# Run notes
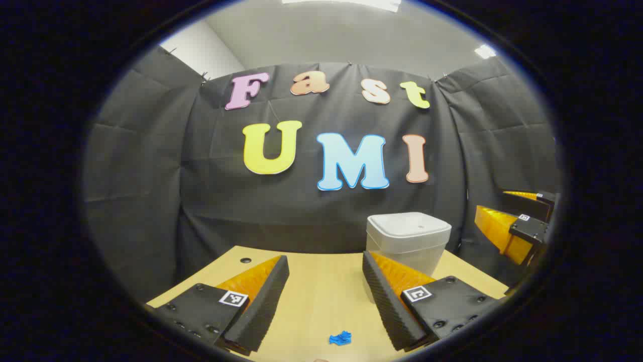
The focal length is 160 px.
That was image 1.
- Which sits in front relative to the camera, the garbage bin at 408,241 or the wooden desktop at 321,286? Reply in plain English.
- The garbage bin is closer to the camera.
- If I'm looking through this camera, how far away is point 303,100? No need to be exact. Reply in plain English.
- About 36 inches from the camera.
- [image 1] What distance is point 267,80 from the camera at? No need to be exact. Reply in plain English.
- That's 36 inches.
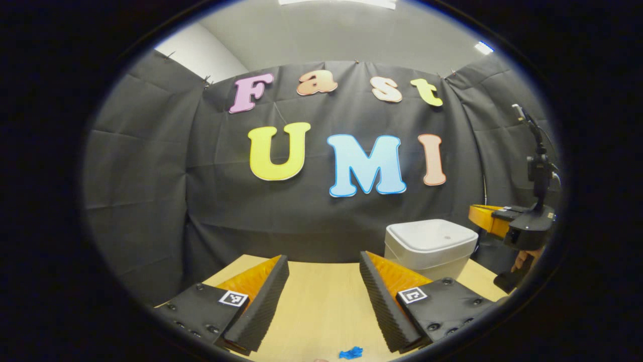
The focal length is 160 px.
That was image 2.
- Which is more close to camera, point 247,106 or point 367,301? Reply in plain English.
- Point 367,301 is closer.
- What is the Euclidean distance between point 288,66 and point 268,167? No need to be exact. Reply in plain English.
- 37 inches
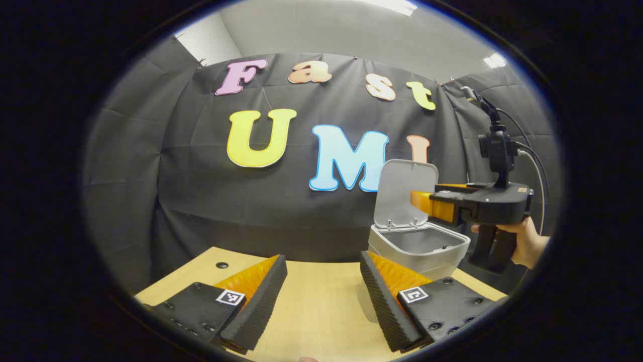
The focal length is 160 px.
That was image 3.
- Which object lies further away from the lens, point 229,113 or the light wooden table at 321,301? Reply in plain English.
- Point 229,113 is further.
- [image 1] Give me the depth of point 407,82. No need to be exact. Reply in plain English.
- The depth is 38 inches.
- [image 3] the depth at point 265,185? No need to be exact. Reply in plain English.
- Its depth is about 28 inches.
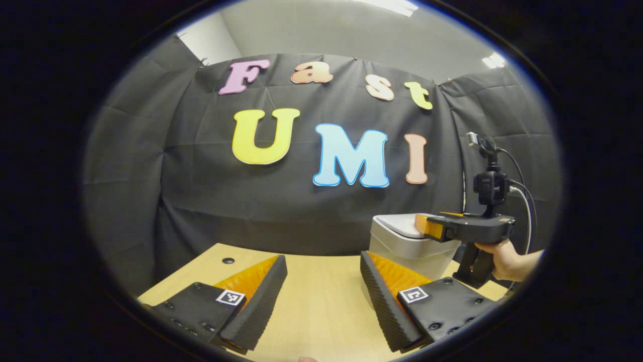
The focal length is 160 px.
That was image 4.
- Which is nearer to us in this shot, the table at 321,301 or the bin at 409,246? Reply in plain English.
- The bin is nearer the lens.
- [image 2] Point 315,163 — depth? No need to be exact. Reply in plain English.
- Point 315,163 sits about 33 inches away.
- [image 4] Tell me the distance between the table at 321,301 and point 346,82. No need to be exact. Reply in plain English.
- Around 51 inches, point to point.
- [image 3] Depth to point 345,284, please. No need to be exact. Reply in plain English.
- Approximately 21 inches.
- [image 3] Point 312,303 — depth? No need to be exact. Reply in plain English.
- Around 16 inches.
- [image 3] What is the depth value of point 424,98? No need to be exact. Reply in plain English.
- Roughly 34 inches.
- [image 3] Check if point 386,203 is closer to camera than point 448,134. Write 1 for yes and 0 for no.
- 1
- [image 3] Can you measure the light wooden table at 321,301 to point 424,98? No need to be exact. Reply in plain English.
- Estimated: 60 inches.
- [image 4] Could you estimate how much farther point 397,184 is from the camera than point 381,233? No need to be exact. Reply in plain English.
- It's 18 inches farther away.
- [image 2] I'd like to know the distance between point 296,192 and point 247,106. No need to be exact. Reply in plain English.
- Best guess: 30 inches.
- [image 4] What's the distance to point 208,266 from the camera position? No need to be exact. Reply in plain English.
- Its depth is about 19 inches.
